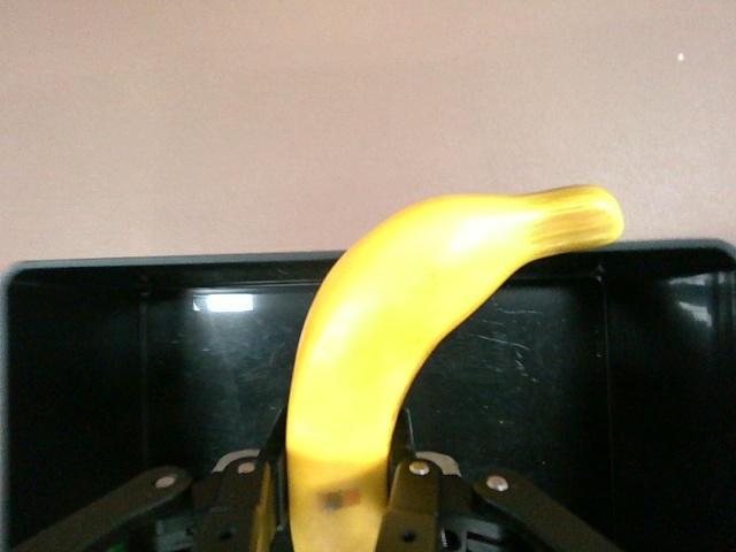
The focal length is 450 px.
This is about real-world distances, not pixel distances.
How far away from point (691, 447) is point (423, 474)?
180 millimetres

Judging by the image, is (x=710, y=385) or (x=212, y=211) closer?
(x=710, y=385)

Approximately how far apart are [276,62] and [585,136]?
205mm

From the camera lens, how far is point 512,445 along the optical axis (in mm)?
278

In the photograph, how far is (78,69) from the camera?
0.296 m

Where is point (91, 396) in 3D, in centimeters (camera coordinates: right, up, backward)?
(-15.3, -6.3, -24.1)

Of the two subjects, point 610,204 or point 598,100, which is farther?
point 598,100

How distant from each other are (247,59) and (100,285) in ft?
0.559

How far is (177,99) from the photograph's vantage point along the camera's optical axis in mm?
293

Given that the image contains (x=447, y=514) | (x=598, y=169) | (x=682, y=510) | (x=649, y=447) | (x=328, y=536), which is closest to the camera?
(x=447, y=514)

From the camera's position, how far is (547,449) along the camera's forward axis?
0.910 ft

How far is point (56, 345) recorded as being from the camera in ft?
0.716

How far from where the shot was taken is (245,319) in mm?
286

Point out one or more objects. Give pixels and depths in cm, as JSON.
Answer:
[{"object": "black box", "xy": [93, 345], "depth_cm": 24.4}, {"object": "curved yellow banana", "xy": [391, 334], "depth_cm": 12.3}]

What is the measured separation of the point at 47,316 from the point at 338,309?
0.172 m

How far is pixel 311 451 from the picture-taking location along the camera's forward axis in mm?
126

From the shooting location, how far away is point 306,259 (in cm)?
18.0

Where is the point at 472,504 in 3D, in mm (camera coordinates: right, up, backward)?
(25, -56, -111)
